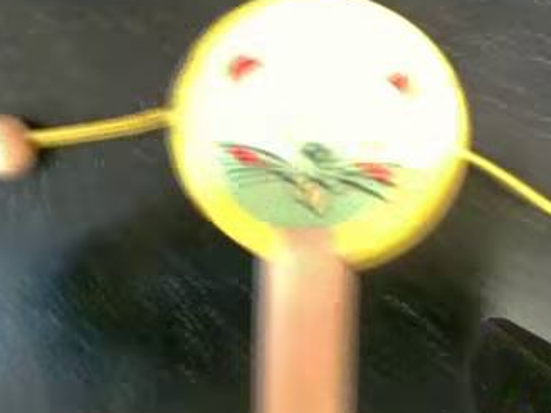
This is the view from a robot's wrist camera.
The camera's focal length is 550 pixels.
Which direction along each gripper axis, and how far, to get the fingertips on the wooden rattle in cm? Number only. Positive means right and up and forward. 1.6, 1.8, 1.5
